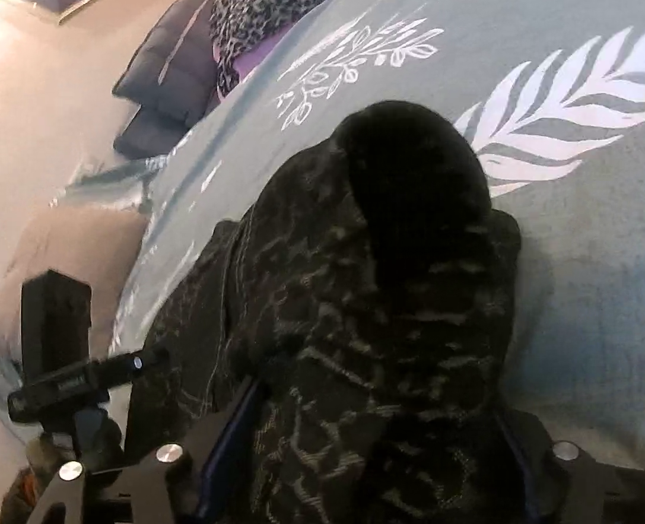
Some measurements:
From the viewpoint of this shot, is the spot at pixel <166, 273> under 27 in away?
=> yes
camera distance: the spot at pixel <585, 205> less than the spot at pixel <477, 41>?
=> yes
Give me the depth of the spot at pixel <426, 27>. Answer in inches.
=> 11.2 in
Distance of the spot at pixel <64, 300> from the lens? Answer in inches.
=> 9.9 in
Camera distance of the spot at pixel <369, 351>? Answer in inches.
=> 3.2 in
Compute the depth of the spot at pixel <434, 264> in camera coordinates. Answer in inches.
=> 3.3 in
How far is the spot at pixel <434, 264> from the spot at pixel <585, 205>? Answer in inches.
=> 2.6 in
